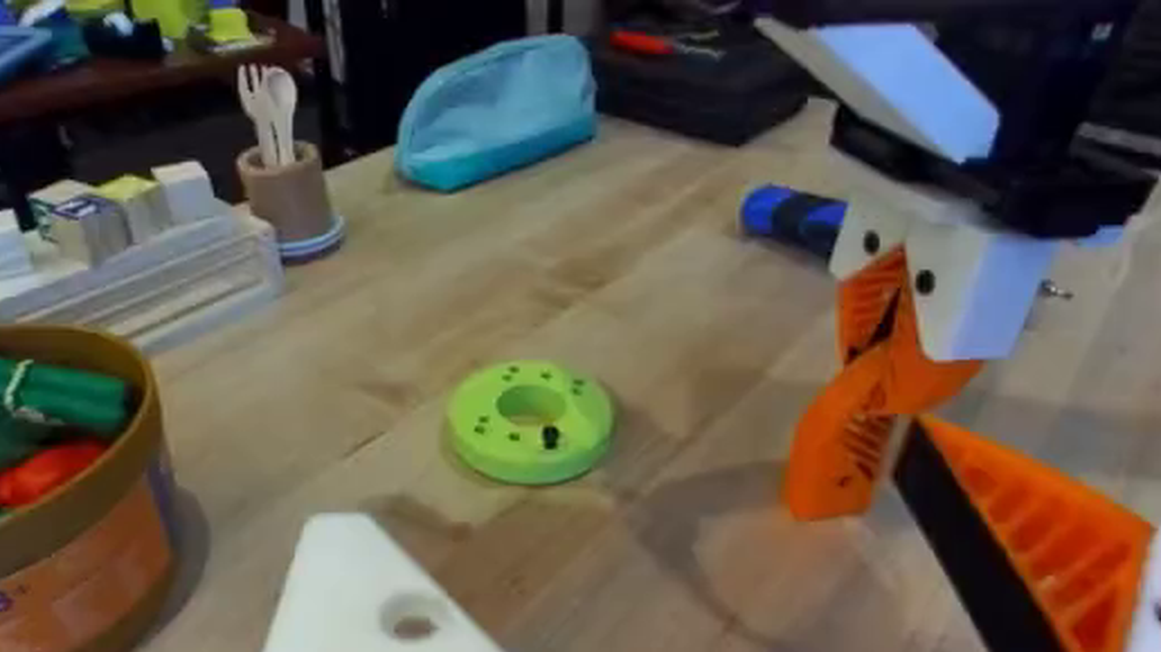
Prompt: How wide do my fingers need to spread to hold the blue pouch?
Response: Approx. 9.8 cm.

